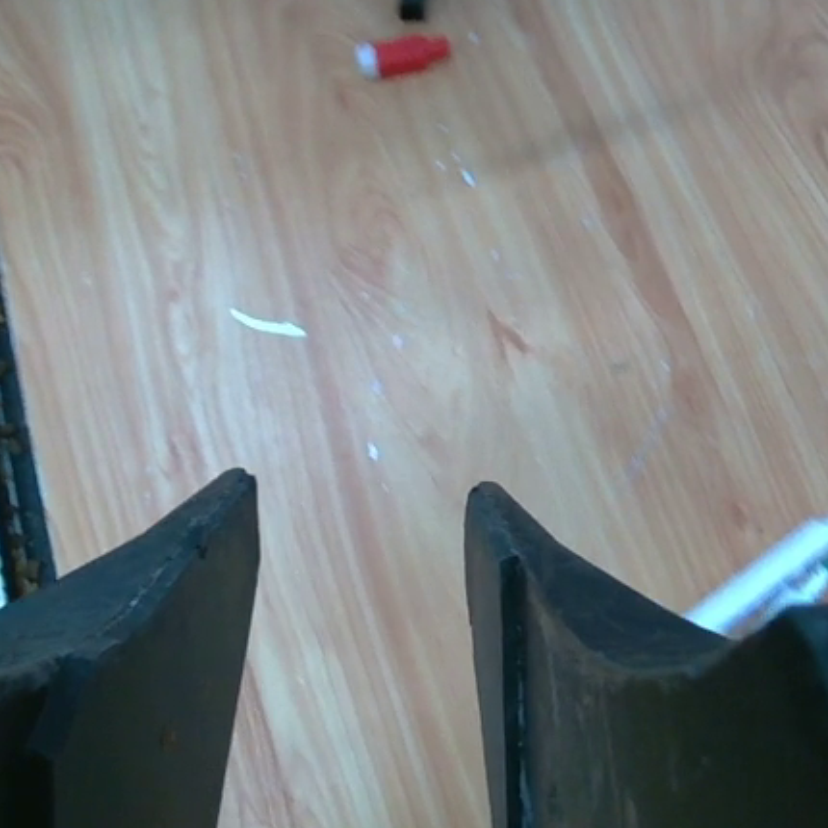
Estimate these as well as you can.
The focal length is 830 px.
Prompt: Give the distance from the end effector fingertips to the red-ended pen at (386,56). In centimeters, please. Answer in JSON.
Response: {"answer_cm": 27.3}

